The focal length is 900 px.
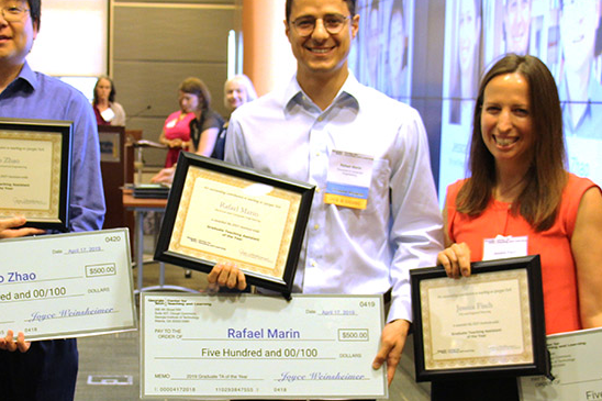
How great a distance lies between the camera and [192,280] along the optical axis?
7.84m

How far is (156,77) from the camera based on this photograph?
41.1 ft

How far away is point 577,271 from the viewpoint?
1.77 metres

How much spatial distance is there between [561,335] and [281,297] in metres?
0.56

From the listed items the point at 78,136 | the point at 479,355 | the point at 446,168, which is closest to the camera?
the point at 479,355

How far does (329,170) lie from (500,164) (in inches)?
14.2

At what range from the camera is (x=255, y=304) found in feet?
6.02

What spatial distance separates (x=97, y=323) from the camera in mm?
1945

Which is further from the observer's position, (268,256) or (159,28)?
(159,28)

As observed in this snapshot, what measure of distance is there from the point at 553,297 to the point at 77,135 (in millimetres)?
1102

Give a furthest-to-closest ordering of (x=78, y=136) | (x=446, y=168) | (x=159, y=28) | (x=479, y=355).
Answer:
(x=159, y=28), (x=446, y=168), (x=78, y=136), (x=479, y=355)

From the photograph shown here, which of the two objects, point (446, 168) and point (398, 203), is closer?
point (398, 203)

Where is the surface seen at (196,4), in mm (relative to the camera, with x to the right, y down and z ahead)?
(-1451, -2709, 12569)

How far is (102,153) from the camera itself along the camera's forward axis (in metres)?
7.37

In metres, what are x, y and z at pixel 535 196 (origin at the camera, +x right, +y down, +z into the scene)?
(0.47, -0.01, 1.80)

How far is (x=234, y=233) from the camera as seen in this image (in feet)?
5.87

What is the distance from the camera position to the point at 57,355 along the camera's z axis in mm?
2033

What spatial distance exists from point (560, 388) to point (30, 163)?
1.18 meters

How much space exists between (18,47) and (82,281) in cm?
53

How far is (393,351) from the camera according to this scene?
1.83m

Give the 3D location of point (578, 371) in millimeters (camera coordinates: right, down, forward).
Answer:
(538, 332, 1719)

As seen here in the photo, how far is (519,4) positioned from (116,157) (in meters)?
4.43
